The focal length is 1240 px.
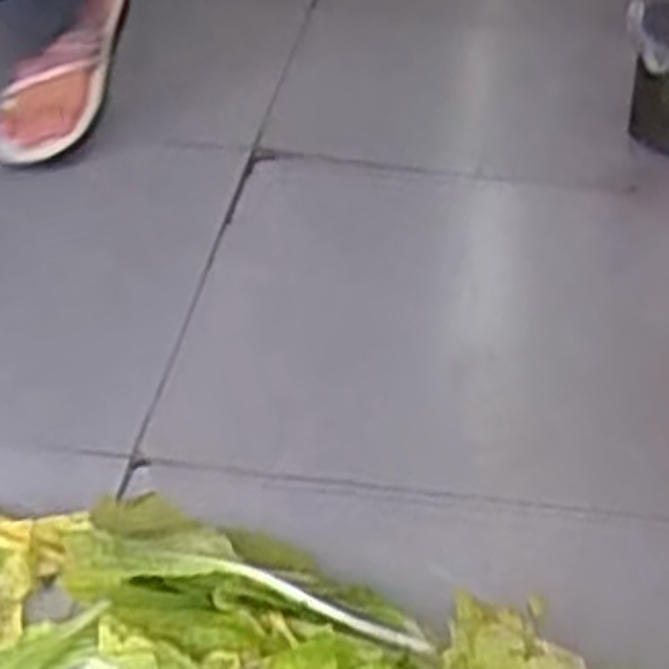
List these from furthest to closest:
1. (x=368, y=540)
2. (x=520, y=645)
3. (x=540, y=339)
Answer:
1. (x=540, y=339)
2. (x=368, y=540)
3. (x=520, y=645)

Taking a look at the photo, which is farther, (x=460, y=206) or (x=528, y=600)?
(x=460, y=206)

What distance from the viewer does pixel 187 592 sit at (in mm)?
716

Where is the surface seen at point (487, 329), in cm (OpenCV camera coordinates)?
(15.9, -0.5, 129.6)

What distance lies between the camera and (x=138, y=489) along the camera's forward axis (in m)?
0.85

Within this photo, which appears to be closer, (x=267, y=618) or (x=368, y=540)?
(x=267, y=618)

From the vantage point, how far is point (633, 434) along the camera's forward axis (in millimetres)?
978

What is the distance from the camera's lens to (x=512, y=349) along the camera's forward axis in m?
1.27

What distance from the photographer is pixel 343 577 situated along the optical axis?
0.76m

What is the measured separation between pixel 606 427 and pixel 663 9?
2.332 ft

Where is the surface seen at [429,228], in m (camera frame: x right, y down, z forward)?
(0.103, -0.114, 1.349)

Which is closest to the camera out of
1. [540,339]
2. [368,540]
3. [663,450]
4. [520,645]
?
[520,645]

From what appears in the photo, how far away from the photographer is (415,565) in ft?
2.62

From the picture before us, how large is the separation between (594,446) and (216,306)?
15.89 inches

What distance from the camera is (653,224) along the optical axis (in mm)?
1430

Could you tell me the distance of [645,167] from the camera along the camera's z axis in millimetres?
1529

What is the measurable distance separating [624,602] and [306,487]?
233mm

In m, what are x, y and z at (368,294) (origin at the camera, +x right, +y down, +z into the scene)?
(0.035, -0.041, 1.290)

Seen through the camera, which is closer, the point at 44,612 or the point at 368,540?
the point at 44,612

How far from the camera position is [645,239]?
1.42m

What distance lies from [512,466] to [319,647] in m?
0.39

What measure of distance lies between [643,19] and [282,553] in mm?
1044

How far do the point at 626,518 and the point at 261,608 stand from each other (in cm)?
31.0
